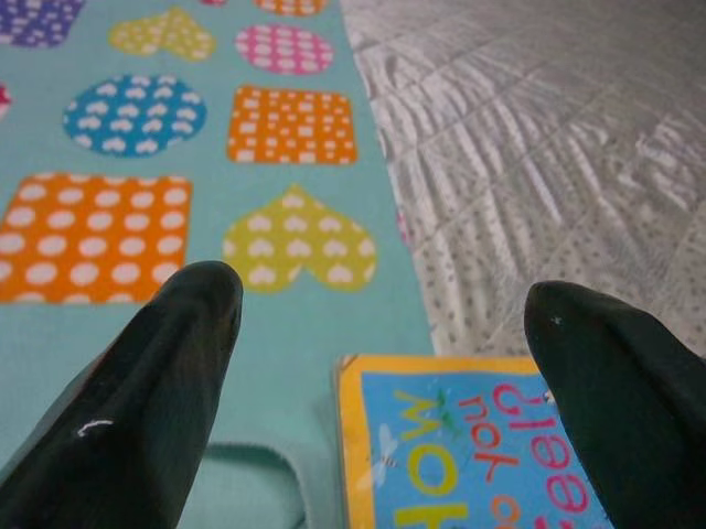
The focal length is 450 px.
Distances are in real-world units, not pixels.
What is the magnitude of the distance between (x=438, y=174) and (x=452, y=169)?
0.022 meters

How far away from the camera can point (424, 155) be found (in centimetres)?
48.6

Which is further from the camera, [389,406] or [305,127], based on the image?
[305,127]

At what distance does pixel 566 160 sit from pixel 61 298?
20.63 inches

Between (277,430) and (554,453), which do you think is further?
(554,453)

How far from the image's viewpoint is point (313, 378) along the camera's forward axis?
29.6cm

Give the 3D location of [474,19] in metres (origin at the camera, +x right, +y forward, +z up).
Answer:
(0.201, 0.768, 0.424)

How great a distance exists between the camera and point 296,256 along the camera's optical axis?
364 mm

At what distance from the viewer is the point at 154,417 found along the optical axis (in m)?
0.061

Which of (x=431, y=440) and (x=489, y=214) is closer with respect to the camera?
(x=431, y=440)

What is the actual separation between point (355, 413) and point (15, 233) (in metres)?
0.281

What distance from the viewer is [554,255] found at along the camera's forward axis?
0.422 metres

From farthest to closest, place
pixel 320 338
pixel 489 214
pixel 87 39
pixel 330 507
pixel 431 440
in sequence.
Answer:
1. pixel 87 39
2. pixel 489 214
3. pixel 320 338
4. pixel 431 440
5. pixel 330 507

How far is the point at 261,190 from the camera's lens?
0.407 metres

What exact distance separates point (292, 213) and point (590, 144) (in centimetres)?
40.3

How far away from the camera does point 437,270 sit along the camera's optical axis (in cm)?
38.3

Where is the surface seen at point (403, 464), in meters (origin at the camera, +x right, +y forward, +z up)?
(0.026, 0.264, -0.117)

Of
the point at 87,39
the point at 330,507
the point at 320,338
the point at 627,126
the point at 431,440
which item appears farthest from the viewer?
the point at 627,126

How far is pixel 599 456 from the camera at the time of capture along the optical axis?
0.077 m

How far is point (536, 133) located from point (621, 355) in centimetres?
55.0

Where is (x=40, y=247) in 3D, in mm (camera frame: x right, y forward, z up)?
(-232, 326, 13)

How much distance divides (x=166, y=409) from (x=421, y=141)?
47.9 centimetres

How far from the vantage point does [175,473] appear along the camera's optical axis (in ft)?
0.230
